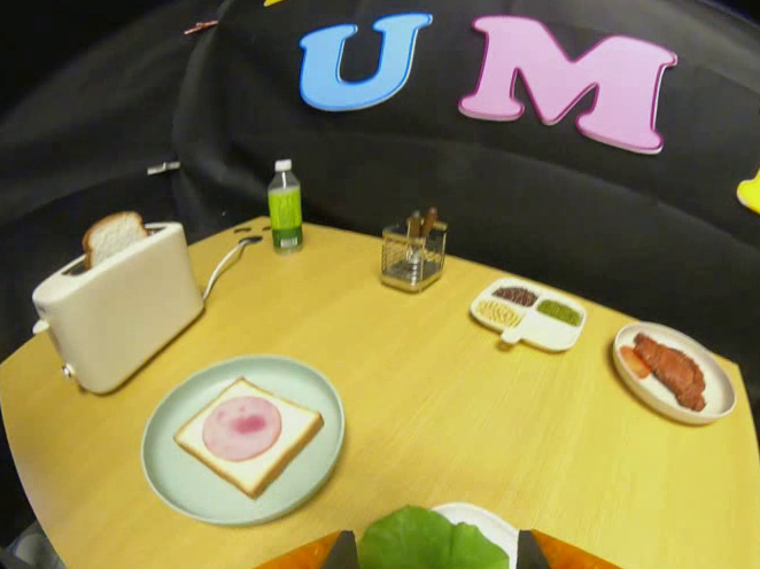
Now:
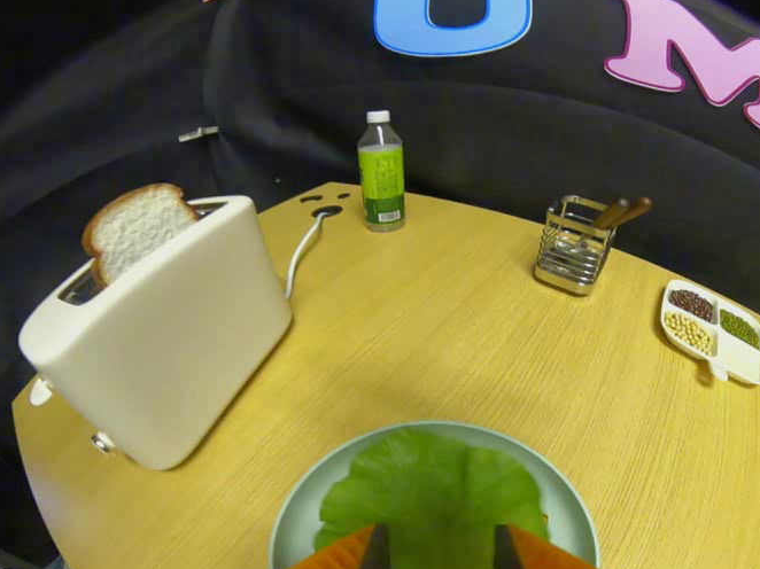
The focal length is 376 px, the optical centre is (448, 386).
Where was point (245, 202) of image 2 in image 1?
[177, 227]
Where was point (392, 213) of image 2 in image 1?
[291, 240]
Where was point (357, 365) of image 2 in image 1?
[237, 337]
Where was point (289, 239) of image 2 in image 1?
[216, 257]
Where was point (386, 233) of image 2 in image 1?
[287, 255]
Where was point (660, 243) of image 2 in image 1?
[503, 252]
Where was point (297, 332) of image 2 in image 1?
[205, 318]
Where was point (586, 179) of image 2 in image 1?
[444, 206]
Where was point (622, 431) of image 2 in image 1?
[407, 376]
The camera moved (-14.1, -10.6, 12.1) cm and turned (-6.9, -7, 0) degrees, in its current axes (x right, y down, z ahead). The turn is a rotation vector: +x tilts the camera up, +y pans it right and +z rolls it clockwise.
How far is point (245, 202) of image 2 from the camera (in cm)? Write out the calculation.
Same point in image 1: (177, 227)
Lens distortion: too large to triangulate
Depth ~ 22.9 cm
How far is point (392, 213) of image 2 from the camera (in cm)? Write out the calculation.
Same point in image 1: (291, 240)
Lens distortion: too large to triangulate
Depth ~ 48.1 cm
